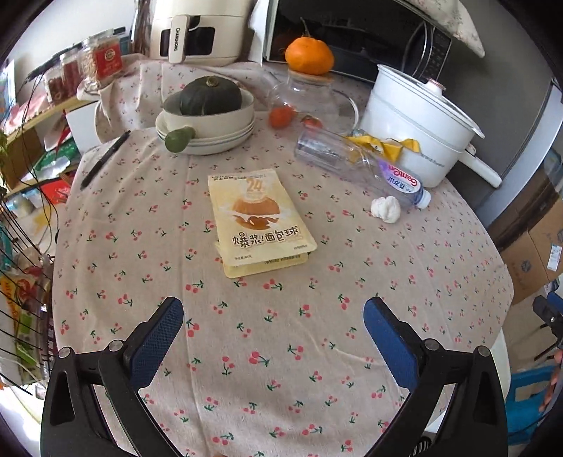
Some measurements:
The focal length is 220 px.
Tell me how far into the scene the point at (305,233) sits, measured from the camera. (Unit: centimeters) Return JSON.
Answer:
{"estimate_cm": 22.7}
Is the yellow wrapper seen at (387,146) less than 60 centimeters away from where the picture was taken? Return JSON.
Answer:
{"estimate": true}
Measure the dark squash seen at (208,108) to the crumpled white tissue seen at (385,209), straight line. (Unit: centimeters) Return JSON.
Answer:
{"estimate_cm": 29.4}
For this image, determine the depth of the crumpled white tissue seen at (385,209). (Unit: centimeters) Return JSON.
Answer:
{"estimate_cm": 27.3}
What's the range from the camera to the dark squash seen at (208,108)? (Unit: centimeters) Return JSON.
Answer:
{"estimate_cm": 26.6}
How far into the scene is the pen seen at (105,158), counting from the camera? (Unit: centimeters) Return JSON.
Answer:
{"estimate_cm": 27.2}
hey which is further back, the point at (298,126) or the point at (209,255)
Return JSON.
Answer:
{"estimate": "point at (298,126)"}
